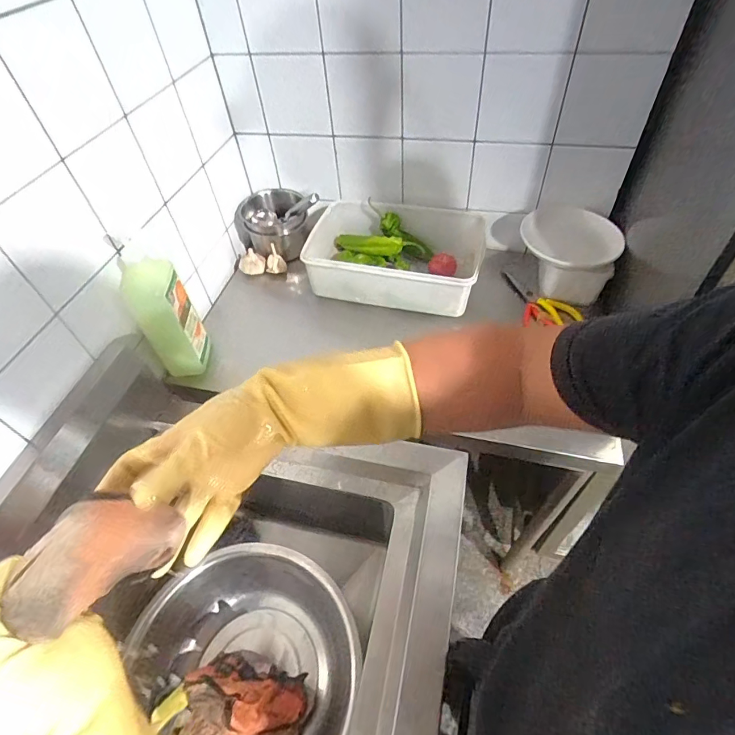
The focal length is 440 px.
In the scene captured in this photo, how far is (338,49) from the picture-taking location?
1.925 ft

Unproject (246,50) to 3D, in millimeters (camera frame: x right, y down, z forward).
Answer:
(-176, -463, 636)

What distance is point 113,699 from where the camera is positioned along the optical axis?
0.264 metres

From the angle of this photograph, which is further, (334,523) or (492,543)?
(492,543)

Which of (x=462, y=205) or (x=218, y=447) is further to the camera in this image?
(x=462, y=205)

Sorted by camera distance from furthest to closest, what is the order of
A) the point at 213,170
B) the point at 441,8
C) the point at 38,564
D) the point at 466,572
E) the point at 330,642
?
1. the point at 466,572
2. the point at 213,170
3. the point at 330,642
4. the point at 441,8
5. the point at 38,564

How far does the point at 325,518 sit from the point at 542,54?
2.455 ft

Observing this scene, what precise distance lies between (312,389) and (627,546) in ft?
0.777

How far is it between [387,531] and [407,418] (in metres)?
0.470

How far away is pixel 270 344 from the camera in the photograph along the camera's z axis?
2.790ft

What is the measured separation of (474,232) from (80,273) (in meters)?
0.639

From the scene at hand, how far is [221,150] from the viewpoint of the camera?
2.605 ft

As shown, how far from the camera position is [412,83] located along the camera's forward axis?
60.8 cm

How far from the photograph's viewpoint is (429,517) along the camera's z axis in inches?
25.52

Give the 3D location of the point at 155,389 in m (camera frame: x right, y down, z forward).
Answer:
(-0.362, 0.038, 0.744)

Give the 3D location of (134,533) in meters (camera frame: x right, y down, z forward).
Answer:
(-0.154, 0.110, 0.288)

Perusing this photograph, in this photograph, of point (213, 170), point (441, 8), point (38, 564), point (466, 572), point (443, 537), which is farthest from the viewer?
point (466, 572)

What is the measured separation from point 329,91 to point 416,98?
0.134 metres

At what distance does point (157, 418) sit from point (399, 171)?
60.1 centimetres

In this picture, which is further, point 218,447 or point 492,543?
point 492,543

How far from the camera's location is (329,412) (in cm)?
35.8

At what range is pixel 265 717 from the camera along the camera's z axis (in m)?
0.615

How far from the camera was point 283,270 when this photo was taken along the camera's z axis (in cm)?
88.2
